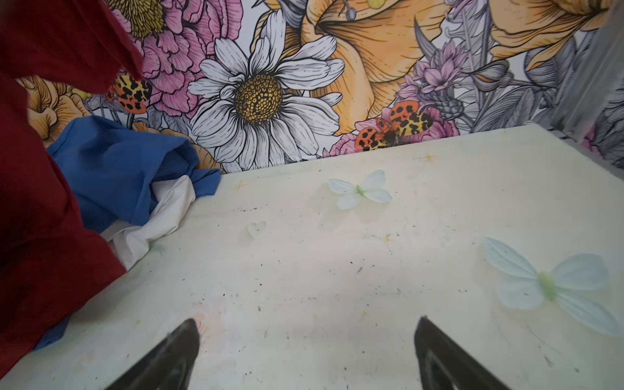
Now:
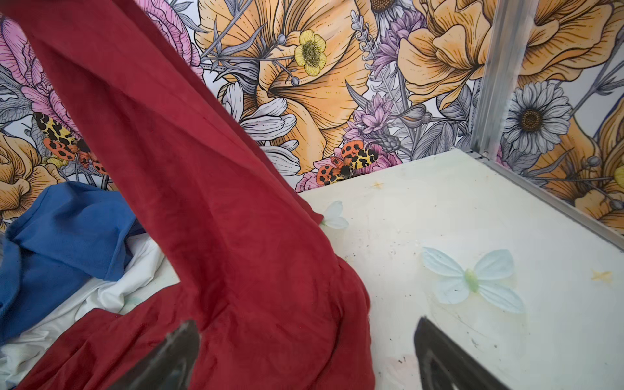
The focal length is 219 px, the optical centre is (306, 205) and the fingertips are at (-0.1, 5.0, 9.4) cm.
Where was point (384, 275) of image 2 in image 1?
[433, 263]
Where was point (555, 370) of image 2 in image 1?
out of view
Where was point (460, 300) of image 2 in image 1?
[531, 306]
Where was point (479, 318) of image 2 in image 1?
[556, 332]
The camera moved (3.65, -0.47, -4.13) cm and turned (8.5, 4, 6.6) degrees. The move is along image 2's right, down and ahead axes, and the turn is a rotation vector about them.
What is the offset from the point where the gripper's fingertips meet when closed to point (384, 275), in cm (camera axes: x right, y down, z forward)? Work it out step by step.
Match in image 1: (433, 263)
Lens distortion: small
Without the rotation = (433, 263) rotated by (-8.5, -4, -6.6) degrees = (426, 282)
Parallax in x = 426 - 384 = 42 px
Pixels from centre = 426 - 306 = 120 px
Depth = (focal length * move right - pixels from centre * move ahead) / parallax = (219 * 3.65 - 120 * (-4.13)) / 42 = (799.35 - (-495.6)) / 42 = 1294.95 / 42 = 30.8 cm
Right of the camera ≈ 11.0 cm
Down from the camera ≈ 9.1 cm
From the fingertips = (right, down, depth) - fingertips = (11.0, 9.1, 30.8) - (-0.1, 5.0, 9.4) = (11.1, 4.1, 21.4) cm
If I closed now, would that point be between the fingertips? no
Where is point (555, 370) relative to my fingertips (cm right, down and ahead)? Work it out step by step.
Match in image 1: out of view, so can't triangulate
Depth ≈ 19.7 cm
Right of the camera ≈ 22.6 cm
Down from the camera ≈ 13.8 cm
From the fingertips = (right, down, depth) - fingertips = (22.6, 13.8, 19.7) - (-0.1, 5.0, 9.4) = (22.7, 8.8, 10.3) cm
If I closed now, would that point be between the fingertips? no
